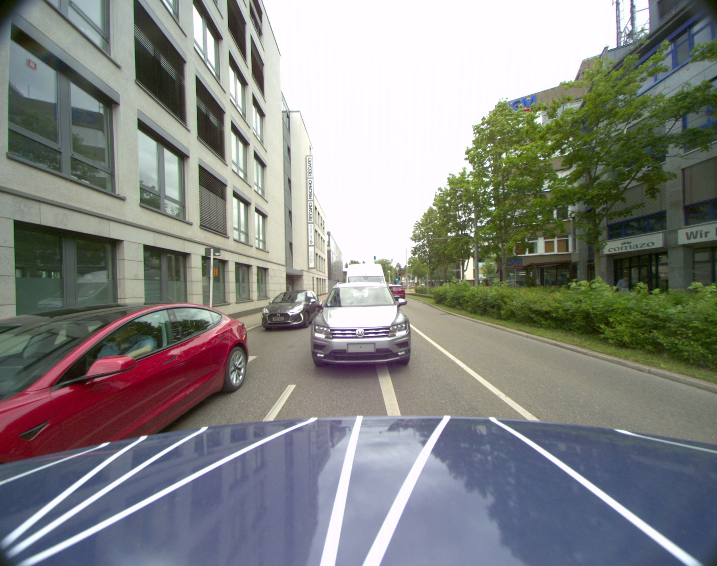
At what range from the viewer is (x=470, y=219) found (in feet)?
89.0

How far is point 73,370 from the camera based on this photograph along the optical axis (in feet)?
6.41

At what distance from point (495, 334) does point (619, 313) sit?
136 inches

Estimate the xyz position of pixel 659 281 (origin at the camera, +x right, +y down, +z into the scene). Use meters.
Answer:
(19.39, -0.09, 16.54)

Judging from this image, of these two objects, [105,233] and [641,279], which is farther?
[641,279]

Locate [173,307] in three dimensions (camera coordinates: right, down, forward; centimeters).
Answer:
(-663, 88, 929)

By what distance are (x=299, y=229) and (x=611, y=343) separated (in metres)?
26.6

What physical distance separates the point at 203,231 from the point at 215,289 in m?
2.57

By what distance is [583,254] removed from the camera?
19682 mm

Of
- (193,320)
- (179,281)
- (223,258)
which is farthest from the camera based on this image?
(223,258)

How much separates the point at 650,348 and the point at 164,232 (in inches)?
499

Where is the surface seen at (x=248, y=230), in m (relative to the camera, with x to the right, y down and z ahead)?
(-6.25, -2.96, 14.74)

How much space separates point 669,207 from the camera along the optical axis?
41.8ft

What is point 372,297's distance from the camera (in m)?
6.44

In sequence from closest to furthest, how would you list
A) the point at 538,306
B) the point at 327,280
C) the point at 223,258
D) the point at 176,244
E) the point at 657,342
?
the point at 657,342, the point at 538,306, the point at 176,244, the point at 223,258, the point at 327,280

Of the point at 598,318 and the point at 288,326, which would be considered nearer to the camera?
the point at 598,318

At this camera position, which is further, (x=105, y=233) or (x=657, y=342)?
(x=105, y=233)

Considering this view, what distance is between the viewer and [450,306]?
16151 millimetres

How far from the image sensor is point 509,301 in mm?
9777

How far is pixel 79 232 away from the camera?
5718mm

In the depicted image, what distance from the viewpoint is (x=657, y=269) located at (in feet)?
51.1

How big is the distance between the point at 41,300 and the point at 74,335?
4.73 meters

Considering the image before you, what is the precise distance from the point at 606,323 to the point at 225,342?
7.81 metres
